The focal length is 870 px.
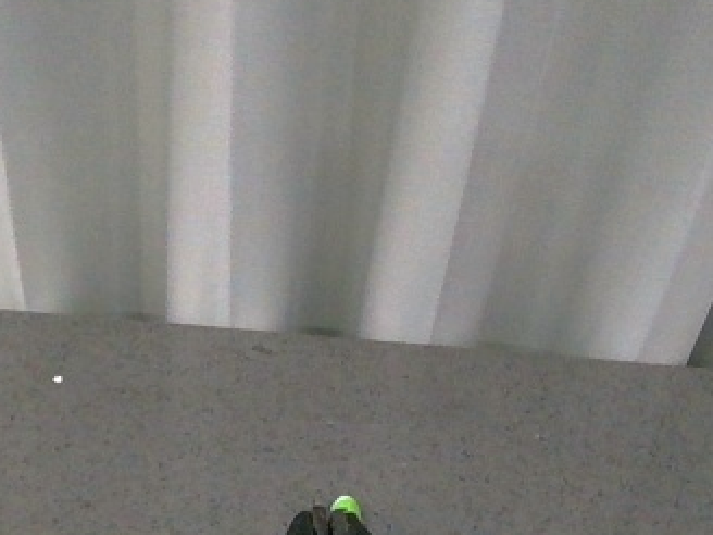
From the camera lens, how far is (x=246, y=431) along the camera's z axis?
1.717ft

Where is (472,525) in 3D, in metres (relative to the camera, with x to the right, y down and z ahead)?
(0.064, 0.142, 0.479)

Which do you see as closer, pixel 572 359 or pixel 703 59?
pixel 703 59

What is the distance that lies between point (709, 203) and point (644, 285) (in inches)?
2.76

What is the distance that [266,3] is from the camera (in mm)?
521

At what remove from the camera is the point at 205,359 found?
591 millimetres

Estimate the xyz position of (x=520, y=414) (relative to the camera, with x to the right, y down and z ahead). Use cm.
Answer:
(10.6, 9.7, 58.2)

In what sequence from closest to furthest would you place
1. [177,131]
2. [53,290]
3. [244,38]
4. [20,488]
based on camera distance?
[20,488] < [244,38] < [177,131] < [53,290]

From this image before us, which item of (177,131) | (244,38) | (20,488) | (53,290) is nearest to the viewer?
(20,488)

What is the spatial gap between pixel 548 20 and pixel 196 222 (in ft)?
0.826

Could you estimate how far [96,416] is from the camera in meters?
0.516

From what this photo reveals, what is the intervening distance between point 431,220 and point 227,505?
23.7cm

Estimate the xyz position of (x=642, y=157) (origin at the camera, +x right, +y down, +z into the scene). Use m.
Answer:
(0.186, -0.070, 0.614)

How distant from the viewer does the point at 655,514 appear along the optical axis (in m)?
0.512

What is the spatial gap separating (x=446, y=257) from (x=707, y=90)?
184 millimetres

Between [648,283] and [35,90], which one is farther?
[648,283]

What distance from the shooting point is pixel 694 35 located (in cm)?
57.0

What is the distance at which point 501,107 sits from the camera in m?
0.566

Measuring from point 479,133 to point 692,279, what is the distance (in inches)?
7.70

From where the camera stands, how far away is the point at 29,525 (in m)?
0.426

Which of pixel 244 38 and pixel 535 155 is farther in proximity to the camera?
pixel 535 155

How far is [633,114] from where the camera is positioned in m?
0.609

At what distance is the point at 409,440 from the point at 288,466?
3.28 inches
